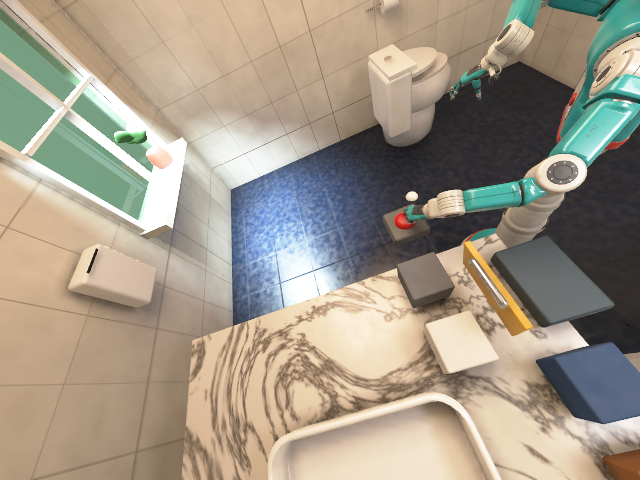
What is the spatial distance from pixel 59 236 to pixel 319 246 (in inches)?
58.14

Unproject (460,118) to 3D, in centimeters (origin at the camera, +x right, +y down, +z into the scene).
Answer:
(132.2, -114.3, 217.9)

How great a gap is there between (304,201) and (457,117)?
165.6 cm

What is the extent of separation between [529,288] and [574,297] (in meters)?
0.081

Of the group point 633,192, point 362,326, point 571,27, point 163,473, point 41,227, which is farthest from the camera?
point 571,27

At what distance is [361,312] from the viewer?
71.4 cm

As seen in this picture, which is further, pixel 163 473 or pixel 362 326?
pixel 163 473

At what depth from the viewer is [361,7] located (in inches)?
67.48

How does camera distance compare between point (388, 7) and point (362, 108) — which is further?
point (362, 108)

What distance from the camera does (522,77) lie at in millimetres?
2189

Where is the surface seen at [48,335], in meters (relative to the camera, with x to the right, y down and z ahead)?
(-0.977, 0.344, 0.834)

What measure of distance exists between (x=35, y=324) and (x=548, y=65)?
3.771 meters

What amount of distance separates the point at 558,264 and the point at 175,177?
1911 mm

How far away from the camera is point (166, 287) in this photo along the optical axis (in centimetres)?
138.7

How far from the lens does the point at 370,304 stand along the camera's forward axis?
0.718 m

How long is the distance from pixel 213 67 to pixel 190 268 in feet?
5.088

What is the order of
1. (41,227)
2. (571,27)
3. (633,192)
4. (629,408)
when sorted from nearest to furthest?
1. (629,408)
2. (41,227)
3. (633,192)
4. (571,27)

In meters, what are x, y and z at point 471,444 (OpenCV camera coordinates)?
(0.323, 0.436, 0.493)

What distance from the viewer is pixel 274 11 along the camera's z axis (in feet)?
5.334

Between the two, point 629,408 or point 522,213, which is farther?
point 522,213

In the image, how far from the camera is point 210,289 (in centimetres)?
175.6

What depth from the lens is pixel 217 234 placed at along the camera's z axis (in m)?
2.126

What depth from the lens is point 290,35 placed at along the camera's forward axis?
174.9 centimetres
